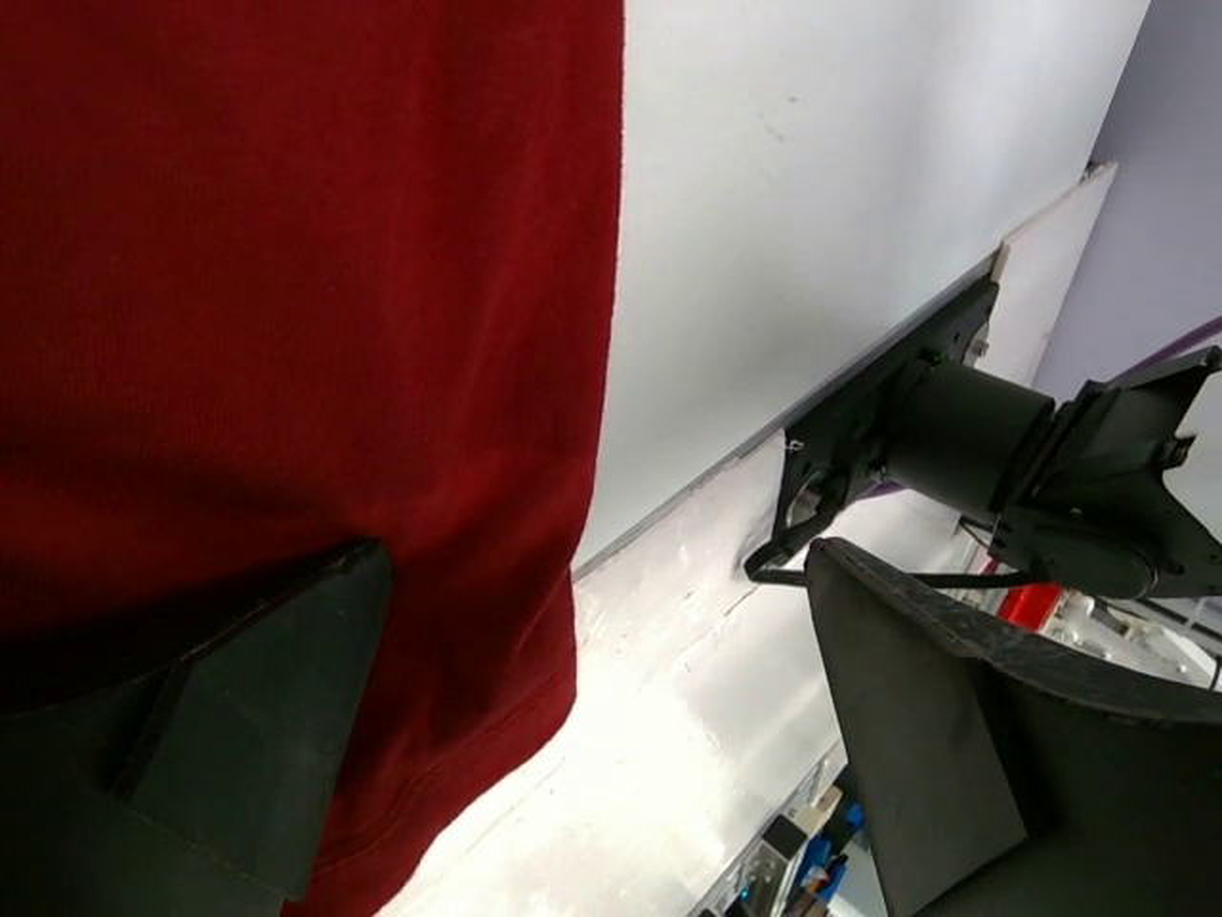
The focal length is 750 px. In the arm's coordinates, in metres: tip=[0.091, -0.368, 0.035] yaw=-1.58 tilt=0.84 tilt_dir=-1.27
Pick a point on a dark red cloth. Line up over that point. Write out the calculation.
Dark red cloth: at (308, 230)
Where the gripper would land: (514, 501)
Gap right in the picture ~ -0.030 m
Gap up in the picture ~ 0.067 m
Picture right, in the arm's axes = (cos(yaw), sin(yaw)) = (cos(-1.58), sin(-1.58)) = (-0.009, -1.000)
Picture up, in the arm's axes = (-sin(yaw), cos(yaw)) = (1.000, -0.009)
Move = gap right * picture right + gap up * picture up = -0.030 * (-0.009, -1.000) + 0.067 * (1.000, -0.009) = (0.067, 0.029) m
Goal = tip + move = (0.091, -0.368) + (0.067, 0.029) = (0.158, -0.339) m
Distance to move = sqrt(0.067**2 + 0.029**2) = 0.073 m
Lined up before the move (within 0.02 m)? 0.073 >= 0.02, so no
